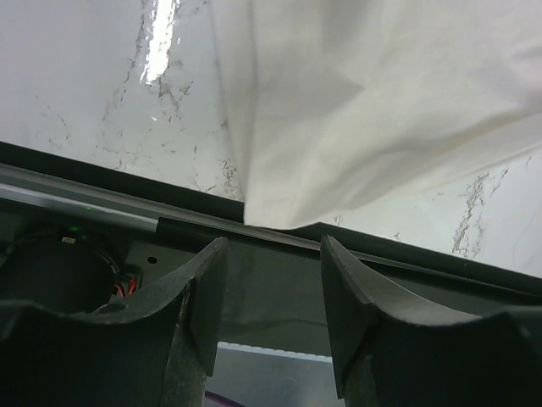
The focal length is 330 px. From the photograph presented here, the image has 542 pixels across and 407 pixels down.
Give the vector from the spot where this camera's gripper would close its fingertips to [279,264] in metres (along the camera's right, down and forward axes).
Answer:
(0.004, 0.025, 0.097)

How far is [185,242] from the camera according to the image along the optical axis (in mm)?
226

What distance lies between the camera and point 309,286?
0.262 meters

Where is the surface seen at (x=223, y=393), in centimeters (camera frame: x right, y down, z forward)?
(-5.5, 20.1, 35.0)

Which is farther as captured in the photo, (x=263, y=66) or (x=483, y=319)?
(x=263, y=66)

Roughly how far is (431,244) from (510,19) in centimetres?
15.1

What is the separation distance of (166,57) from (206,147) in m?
0.051

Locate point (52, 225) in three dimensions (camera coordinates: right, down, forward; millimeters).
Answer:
(-136, 13, 200)

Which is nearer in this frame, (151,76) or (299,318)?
(151,76)

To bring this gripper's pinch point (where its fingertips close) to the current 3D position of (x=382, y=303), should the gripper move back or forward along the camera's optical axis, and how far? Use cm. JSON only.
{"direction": "back", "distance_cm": 7.2}

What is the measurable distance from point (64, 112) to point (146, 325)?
15.8 centimetres

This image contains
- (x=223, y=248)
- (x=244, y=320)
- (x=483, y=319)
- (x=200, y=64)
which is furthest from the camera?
(x=244, y=320)

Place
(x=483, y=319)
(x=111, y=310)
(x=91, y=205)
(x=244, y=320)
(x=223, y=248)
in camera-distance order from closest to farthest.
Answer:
(x=483, y=319)
(x=111, y=310)
(x=223, y=248)
(x=91, y=205)
(x=244, y=320)

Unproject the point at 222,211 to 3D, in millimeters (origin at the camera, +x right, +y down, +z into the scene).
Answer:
(-35, 4, 221)

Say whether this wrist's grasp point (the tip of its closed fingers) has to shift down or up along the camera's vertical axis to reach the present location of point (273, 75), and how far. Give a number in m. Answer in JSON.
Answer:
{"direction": "up", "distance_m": 0.085}

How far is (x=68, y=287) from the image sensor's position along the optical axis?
17.9cm

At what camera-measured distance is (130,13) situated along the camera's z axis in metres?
0.148

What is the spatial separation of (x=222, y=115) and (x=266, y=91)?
0.027 meters

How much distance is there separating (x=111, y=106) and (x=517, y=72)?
21.9cm

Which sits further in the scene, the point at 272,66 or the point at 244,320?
the point at 244,320

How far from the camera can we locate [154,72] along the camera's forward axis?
0.536ft

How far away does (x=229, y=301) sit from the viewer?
0.858 ft

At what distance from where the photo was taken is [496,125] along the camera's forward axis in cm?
19.6

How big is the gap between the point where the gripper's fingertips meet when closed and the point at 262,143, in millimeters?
68

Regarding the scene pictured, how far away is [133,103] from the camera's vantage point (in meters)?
0.171

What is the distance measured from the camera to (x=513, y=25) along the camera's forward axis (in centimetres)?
16.4
